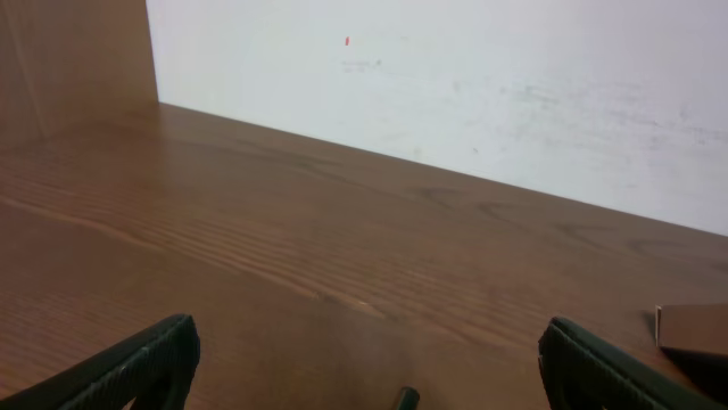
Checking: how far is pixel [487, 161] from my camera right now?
59.3 centimetres.
